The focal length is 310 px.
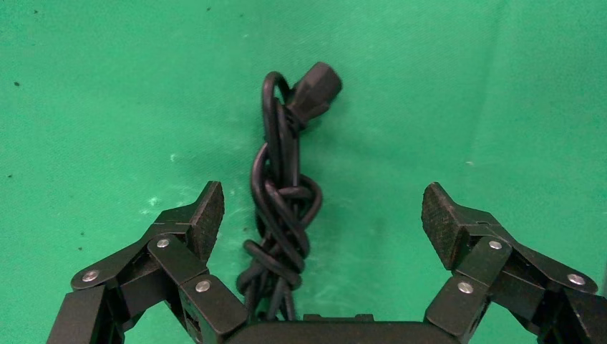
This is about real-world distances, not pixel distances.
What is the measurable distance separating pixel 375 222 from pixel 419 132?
6.7 centimetres

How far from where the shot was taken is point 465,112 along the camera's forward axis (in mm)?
211

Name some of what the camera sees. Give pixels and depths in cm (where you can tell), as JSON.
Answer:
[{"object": "power cord", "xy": [283, 208]}, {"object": "chunky plug", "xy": [319, 86], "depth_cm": 18.3}]

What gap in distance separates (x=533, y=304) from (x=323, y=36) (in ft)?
0.589

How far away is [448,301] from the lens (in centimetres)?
8.0

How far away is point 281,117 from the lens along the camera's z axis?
0.566 ft

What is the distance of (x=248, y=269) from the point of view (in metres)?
0.184

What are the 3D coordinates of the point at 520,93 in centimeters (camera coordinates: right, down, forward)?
(14.9, -5.7, 21.3)

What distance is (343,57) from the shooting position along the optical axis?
20.5 cm

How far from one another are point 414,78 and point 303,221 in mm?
121

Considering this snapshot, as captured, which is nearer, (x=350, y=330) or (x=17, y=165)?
(x=350, y=330)

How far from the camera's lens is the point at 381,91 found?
207 millimetres

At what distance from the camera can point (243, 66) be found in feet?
0.661

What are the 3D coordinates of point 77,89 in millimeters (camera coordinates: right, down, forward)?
(-145, -55, 197)

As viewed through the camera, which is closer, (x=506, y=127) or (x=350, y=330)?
(x=350, y=330)

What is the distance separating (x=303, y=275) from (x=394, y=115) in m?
0.124

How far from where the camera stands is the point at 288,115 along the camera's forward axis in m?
0.180
